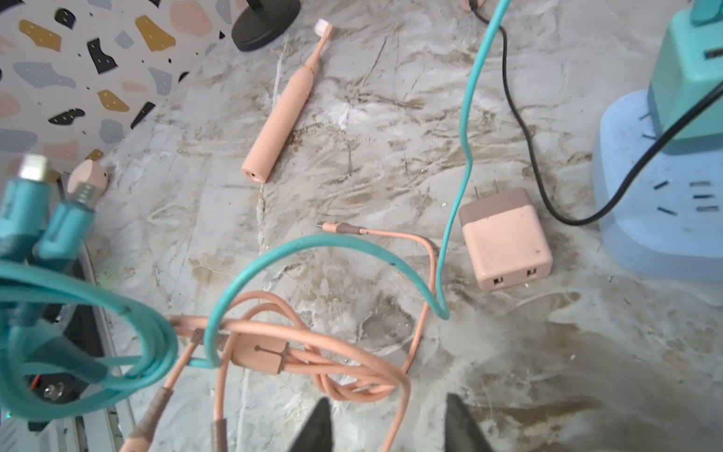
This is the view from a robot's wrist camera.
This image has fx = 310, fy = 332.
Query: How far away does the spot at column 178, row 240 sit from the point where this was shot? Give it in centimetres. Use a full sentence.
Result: Seen from the camera, the spot at column 178, row 240 lies at a depth of 33.9 centimetres.
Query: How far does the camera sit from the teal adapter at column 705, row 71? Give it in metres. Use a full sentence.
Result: The estimated depth of the teal adapter at column 705, row 71 from the camera is 0.110 metres.
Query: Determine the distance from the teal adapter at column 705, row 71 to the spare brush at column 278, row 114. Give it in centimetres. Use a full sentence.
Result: Taking depth into account, the teal adapter at column 705, row 71 and the spare brush at column 278, row 114 are 30.9 centimetres apart.
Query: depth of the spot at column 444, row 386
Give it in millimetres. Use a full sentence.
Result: Along the camera's viewing axis, the spot at column 444, row 386 is 168 millimetres out.
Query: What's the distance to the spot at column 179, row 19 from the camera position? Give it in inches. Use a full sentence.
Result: The spot at column 179, row 19 sits 22.2 inches from the camera.
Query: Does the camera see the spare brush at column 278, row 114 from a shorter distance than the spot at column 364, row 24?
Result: yes
